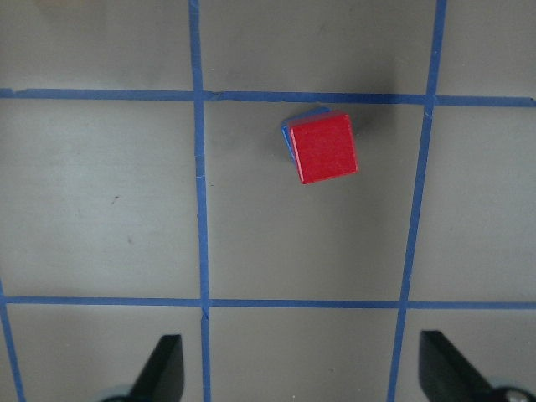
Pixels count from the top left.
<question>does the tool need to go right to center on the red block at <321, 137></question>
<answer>yep</answer>
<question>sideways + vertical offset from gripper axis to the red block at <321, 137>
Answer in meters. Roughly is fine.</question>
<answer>right by 0.03, up by 0.09</answer>
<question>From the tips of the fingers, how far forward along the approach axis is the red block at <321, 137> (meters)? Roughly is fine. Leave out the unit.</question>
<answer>0.17</answer>
